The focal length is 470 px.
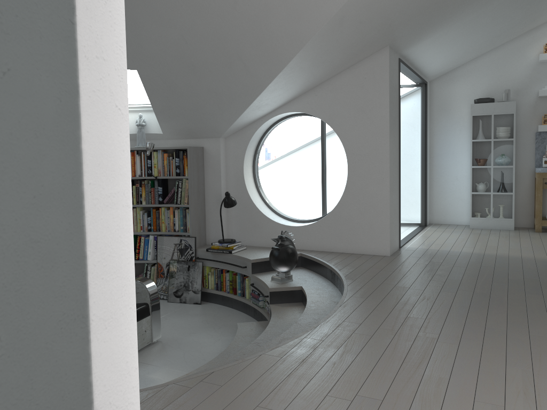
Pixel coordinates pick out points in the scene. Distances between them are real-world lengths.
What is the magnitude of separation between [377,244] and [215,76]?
272 centimetres

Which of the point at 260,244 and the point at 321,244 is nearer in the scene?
the point at 321,244

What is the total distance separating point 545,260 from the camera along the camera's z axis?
5.23m

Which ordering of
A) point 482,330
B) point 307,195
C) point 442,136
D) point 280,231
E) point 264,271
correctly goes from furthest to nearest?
point 307,195
point 442,136
point 280,231
point 264,271
point 482,330

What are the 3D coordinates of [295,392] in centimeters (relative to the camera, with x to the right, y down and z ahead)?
(11, 101, 237)

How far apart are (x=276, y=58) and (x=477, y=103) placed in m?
4.19

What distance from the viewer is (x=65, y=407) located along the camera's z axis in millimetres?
1089

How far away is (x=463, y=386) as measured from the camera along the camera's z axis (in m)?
2.40

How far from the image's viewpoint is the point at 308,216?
86.4 ft

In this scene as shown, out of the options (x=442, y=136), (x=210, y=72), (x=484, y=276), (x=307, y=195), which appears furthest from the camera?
(x=307, y=195)

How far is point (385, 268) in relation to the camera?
4.99 m

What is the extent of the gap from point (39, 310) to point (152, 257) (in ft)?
18.6

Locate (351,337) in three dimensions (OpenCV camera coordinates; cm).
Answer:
(50, 95, 308)

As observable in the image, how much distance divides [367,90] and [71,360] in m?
5.01

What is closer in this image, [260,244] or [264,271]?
[264,271]

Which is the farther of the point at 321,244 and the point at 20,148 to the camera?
the point at 321,244

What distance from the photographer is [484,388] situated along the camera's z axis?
7.77 ft

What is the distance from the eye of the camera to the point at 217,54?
490cm

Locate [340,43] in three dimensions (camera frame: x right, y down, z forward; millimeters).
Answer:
(679, -1493, 4797)

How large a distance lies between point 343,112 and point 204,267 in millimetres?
2706

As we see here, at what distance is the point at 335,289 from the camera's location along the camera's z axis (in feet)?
16.0

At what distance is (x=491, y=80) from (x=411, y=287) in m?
4.95

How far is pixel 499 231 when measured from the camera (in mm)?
7231
